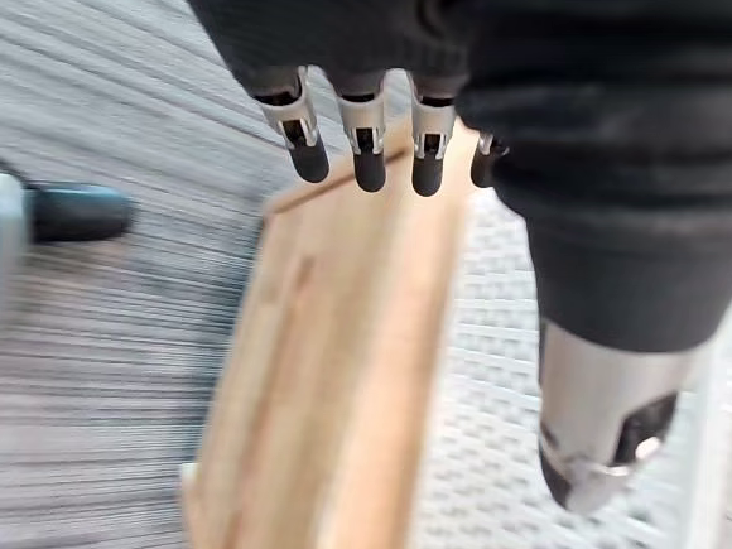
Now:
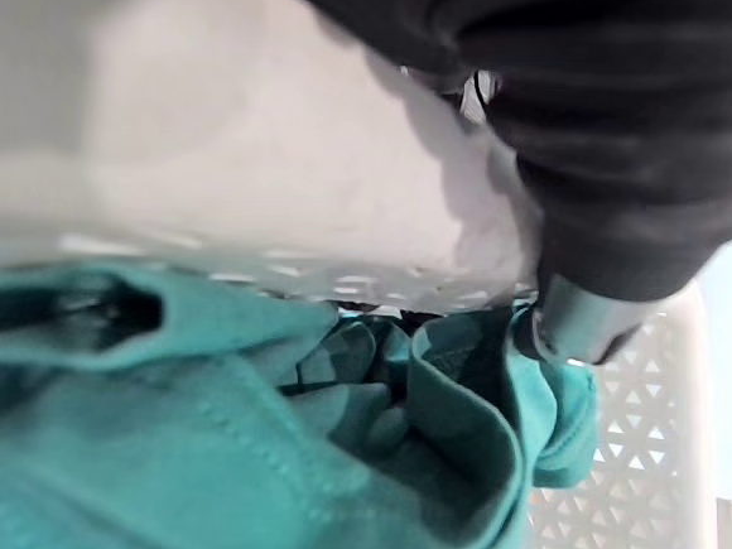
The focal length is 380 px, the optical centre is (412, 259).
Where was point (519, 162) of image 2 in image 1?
on the gripper
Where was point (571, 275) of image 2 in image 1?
on the gripper
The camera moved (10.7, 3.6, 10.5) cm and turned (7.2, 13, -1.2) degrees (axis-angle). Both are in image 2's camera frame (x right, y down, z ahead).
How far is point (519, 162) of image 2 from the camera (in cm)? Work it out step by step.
Match in image 1: it moves with the camera, so can't triangulate
Estimated depth: about 6.9 cm
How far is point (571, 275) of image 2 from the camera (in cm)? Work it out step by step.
Match in image 1: it moves with the camera, so can't triangulate
Estimated depth: about 7.7 cm
